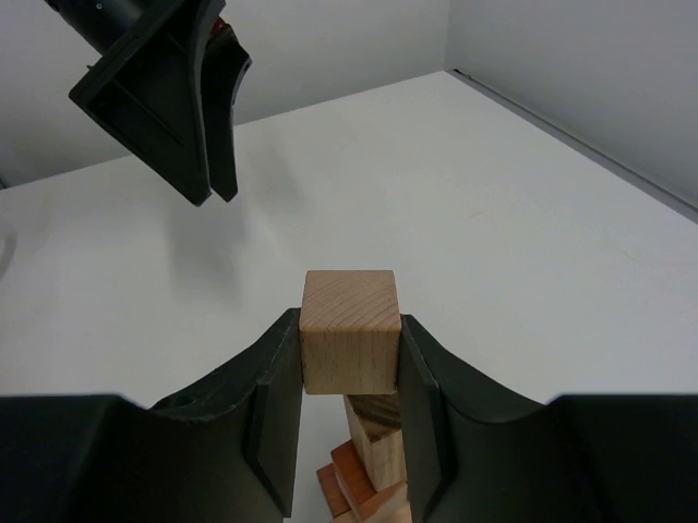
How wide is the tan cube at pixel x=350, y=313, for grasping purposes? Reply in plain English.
Roughly 29 mm.
